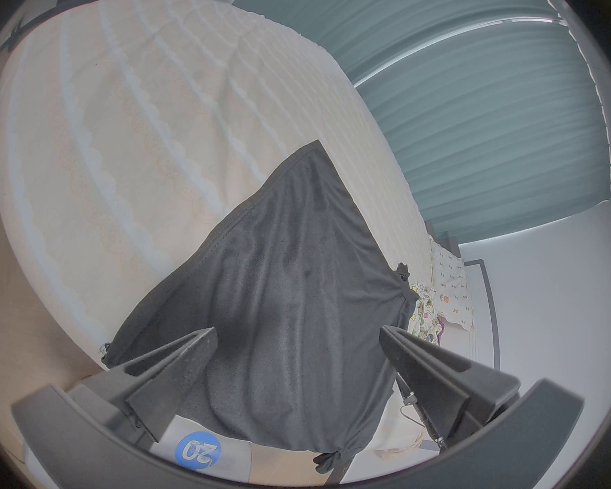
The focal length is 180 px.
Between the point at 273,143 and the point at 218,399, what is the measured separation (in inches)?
12.47

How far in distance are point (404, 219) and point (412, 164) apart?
3.075 ft

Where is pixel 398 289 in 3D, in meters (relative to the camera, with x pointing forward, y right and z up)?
(0.471, 0.266, -0.129)

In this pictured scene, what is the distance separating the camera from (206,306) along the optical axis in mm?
133

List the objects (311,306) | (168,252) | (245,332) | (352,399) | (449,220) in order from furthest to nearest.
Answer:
(449,220)
(352,399)
(311,306)
(245,332)
(168,252)

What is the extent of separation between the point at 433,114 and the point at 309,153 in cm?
146.7

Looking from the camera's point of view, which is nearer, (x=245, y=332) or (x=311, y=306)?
(x=245, y=332)

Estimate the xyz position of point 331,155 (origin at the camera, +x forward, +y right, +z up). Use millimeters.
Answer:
(365, 57, 194)

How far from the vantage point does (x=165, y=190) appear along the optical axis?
129 millimetres

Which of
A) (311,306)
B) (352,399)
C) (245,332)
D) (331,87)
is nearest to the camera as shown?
(245,332)

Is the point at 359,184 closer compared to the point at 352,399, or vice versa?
the point at 352,399

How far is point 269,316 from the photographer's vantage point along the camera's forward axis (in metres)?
0.176

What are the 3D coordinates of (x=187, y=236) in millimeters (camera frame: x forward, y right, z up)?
(138, -104, 7)

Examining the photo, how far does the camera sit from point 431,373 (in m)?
0.047

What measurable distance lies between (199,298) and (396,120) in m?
1.682

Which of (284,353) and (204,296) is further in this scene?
(284,353)

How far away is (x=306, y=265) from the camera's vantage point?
23.3 cm

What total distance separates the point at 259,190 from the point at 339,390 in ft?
1.034

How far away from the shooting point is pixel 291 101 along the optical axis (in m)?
0.310

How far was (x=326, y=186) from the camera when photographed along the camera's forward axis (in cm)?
30.3

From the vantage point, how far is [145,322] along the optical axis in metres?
0.097

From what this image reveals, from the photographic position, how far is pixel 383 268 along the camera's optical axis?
1.381 ft

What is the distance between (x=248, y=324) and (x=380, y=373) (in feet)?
1.184
